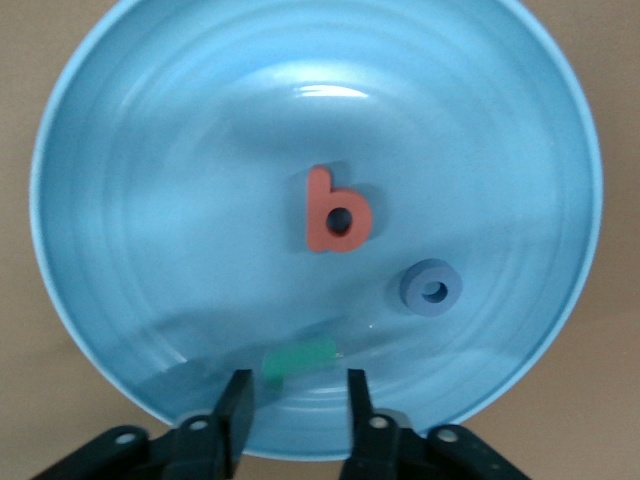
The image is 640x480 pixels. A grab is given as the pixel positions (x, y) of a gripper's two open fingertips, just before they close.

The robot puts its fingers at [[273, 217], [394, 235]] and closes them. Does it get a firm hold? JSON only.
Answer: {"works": true}

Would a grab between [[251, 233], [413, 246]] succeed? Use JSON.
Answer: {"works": true}

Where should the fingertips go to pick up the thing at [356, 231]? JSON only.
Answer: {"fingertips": [[296, 268], [377, 167]]}

